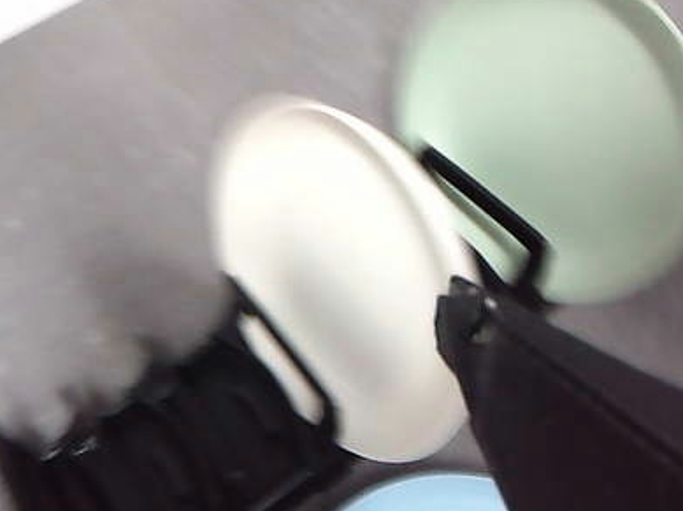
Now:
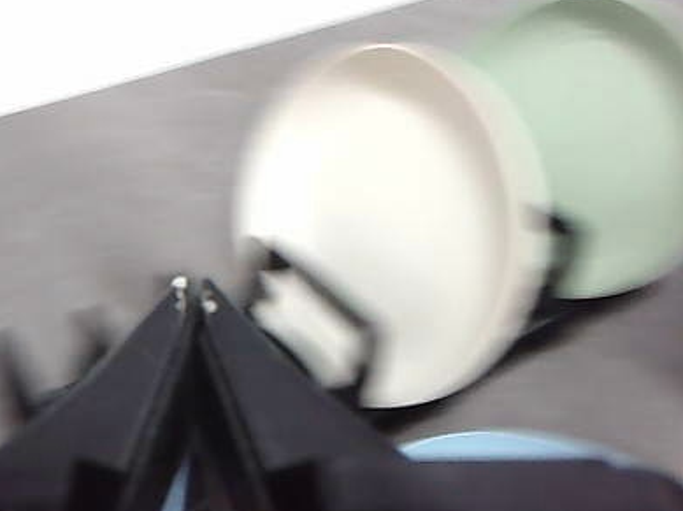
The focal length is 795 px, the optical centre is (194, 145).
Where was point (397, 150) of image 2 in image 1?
[353, 200]
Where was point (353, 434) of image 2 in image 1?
on the gripper
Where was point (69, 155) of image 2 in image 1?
[54, 105]
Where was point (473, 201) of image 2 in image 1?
[424, 278]
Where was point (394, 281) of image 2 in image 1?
[355, 326]
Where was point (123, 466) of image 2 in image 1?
on the gripper
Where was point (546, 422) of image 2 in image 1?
hidden
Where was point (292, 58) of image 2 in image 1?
out of view
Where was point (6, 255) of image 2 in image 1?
[3, 247]
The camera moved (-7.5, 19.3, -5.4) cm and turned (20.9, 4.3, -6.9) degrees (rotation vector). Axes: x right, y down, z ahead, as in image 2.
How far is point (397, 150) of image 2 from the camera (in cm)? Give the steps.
Match in image 1: (353, 200)
Lens distortion: small
Corrected for the turn = (353, 200) rotated by (-20.9, -4.3, 6.9) degrees = (277, 528)
Parallax in y = 528 − 150 = 378 px
Pixels from centre = 528 − 145 = 383 px
Depth = (focal length × move down − pixels from centre × move ahead) / parallax = (795 × 19.3 − 383 × (-5.4)) / 378 = (15343.5 − (-2068.2)) / 378 = 17411.7 / 378 = 46.1 cm
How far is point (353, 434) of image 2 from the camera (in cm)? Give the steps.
Match in image 1: it moves with the camera, so can't triangulate
Depth ≈ 8.3 cm
